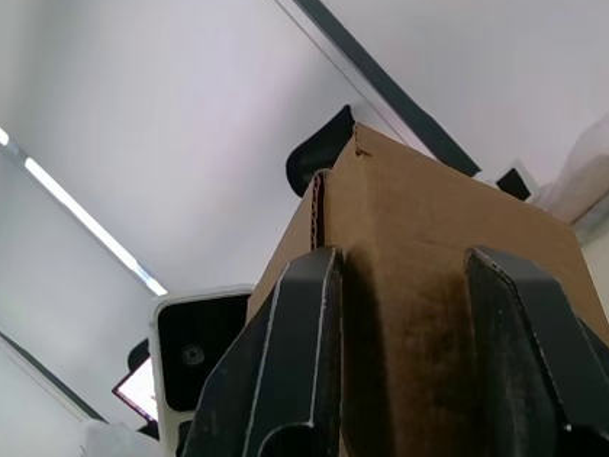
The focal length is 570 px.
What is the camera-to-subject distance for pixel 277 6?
123.9 centimetres

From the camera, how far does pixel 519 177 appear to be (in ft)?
2.49

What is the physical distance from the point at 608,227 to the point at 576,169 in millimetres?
111

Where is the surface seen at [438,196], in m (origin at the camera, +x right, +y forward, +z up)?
(0.027, 0.114, 0.006)

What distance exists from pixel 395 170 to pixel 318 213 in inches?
0.76

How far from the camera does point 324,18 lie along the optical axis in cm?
117.4

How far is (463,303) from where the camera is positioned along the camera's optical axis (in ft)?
0.32

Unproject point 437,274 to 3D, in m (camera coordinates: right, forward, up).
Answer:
(0.023, 0.099, -0.008)

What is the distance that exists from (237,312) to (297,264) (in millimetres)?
140

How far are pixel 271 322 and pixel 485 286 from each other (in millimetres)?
35

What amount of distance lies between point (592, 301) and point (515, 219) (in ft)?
0.09

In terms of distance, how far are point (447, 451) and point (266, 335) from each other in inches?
1.29

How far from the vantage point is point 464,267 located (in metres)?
0.10

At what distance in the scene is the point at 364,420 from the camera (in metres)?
0.09

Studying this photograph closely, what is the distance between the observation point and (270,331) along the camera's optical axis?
0.07 m

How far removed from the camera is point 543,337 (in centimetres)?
6.5

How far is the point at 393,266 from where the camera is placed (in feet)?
0.31

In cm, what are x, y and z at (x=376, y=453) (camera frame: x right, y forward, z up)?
(1.0, 8.1, -3.2)
